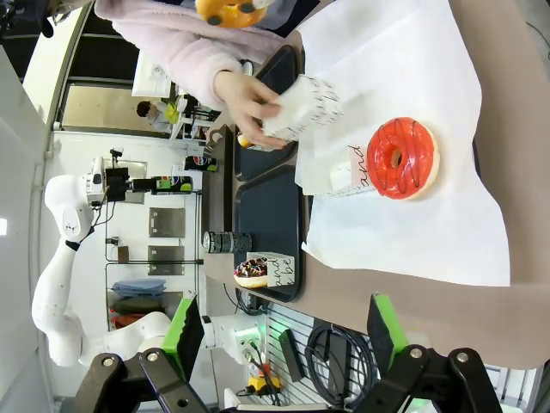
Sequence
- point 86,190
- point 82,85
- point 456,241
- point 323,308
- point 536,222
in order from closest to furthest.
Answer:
point 536,222
point 456,241
point 323,308
point 86,190
point 82,85

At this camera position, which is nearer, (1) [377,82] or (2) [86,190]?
(1) [377,82]

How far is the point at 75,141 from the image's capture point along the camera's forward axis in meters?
3.233

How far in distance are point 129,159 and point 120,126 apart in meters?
0.440

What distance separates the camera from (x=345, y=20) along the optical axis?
406 mm

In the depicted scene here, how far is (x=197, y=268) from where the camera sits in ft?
11.952

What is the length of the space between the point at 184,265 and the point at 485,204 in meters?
3.632

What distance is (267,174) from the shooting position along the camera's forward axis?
65.8 cm

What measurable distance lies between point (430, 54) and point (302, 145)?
0.252 m

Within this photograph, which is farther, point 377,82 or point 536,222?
point 377,82

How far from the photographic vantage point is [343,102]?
417 millimetres

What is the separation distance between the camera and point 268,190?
0.653 meters

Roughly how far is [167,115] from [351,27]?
258.9cm

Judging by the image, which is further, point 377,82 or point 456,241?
point 377,82

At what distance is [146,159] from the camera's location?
3.528m

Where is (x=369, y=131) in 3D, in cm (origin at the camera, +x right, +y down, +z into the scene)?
(12.5, -10.7, 37.2)

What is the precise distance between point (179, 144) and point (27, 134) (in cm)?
183.6

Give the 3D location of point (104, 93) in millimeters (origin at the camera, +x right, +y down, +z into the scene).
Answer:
(-2088, -1545, 3360)

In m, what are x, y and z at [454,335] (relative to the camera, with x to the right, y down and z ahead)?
(0.187, 0.122, 0.266)

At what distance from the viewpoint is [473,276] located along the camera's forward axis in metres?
0.234

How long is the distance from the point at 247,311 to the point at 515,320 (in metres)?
0.832

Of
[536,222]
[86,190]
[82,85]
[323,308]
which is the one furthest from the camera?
[82,85]

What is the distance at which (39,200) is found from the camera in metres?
2.999
